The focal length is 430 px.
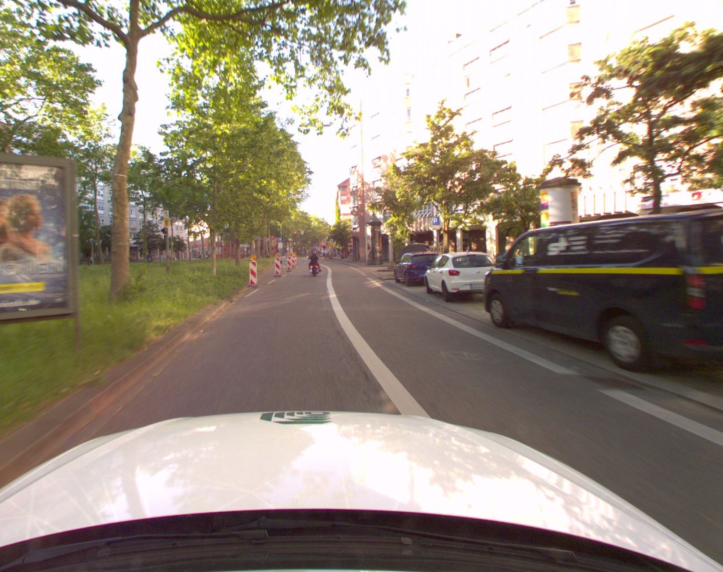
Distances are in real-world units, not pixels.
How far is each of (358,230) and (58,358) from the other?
5315cm

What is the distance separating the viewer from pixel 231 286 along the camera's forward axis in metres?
15.3

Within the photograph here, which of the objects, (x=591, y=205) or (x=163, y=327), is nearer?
(x=163, y=327)

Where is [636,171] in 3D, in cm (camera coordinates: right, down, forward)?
(908, -392, 1601)

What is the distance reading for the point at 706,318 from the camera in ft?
17.5

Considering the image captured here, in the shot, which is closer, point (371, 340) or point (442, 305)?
point (371, 340)

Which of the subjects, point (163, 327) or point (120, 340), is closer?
point (120, 340)

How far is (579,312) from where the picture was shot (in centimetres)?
681

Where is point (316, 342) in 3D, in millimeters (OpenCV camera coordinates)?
(-821, 929, 7276)

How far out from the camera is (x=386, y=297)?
47.6 feet

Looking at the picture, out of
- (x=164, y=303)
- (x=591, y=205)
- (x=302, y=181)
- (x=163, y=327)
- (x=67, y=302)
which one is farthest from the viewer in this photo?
(x=302, y=181)

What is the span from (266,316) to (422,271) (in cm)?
981

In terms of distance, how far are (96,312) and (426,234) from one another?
1781 inches

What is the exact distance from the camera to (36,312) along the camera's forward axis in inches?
177

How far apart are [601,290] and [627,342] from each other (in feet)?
2.37

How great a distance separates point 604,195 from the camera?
30865 mm

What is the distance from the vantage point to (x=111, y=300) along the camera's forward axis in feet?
26.0

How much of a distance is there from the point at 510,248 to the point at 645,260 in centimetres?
306

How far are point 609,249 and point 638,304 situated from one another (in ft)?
2.88

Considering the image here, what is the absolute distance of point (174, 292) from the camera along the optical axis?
1063 centimetres

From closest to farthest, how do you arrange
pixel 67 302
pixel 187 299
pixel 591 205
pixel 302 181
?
pixel 67 302 → pixel 187 299 → pixel 591 205 → pixel 302 181

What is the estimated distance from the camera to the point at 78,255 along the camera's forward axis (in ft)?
15.9

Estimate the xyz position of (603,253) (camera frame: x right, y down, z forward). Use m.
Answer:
(3.17, -0.47, 6.39)
